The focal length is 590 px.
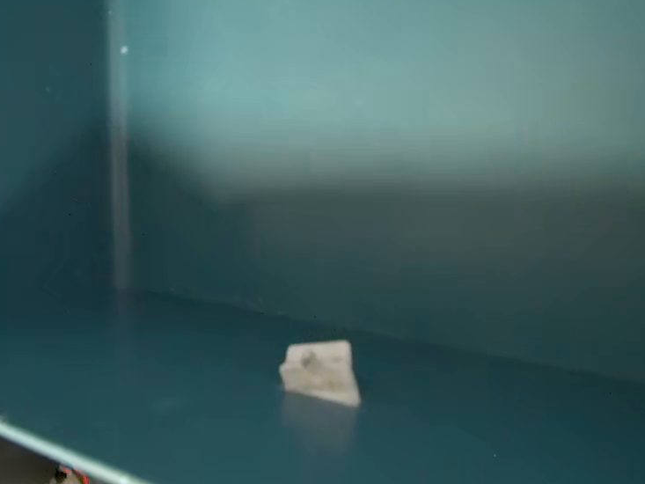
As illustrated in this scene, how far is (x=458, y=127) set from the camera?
0.366ft

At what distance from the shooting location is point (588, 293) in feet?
0.356

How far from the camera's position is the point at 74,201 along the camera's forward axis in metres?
0.148

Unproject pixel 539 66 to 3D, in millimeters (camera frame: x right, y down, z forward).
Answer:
(38, -29, 102)

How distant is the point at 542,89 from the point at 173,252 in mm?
97

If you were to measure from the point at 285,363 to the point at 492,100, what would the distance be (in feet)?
0.196

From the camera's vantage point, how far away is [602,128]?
0.100 meters

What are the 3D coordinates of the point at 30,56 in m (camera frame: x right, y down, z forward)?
(-0.067, -0.040, 0.131)

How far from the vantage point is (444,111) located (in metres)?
0.112

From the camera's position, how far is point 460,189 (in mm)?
115

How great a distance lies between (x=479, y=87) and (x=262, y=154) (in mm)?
51

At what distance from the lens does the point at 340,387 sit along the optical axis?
0.109 m

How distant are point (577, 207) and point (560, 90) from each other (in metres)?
0.020

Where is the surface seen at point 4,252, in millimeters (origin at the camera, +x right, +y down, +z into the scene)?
(-73, 2, 137)

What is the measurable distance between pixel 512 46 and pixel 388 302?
5.5cm

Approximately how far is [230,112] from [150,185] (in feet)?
0.106

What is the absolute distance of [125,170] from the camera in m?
0.156

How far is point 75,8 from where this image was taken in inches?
5.39
